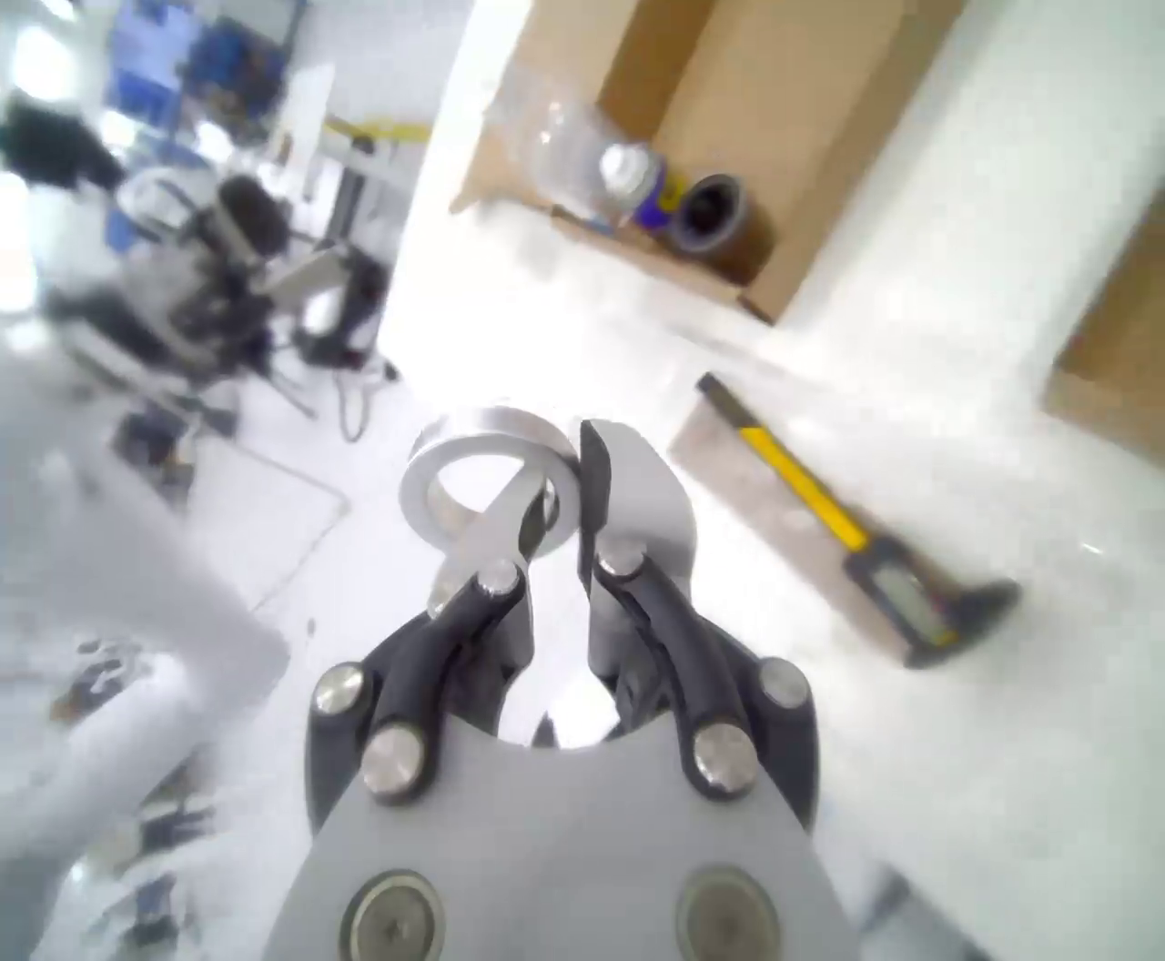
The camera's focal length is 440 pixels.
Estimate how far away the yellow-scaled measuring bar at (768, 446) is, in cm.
30.4
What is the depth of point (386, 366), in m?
2.335
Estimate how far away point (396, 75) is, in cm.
259.8
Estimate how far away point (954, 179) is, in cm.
24.2
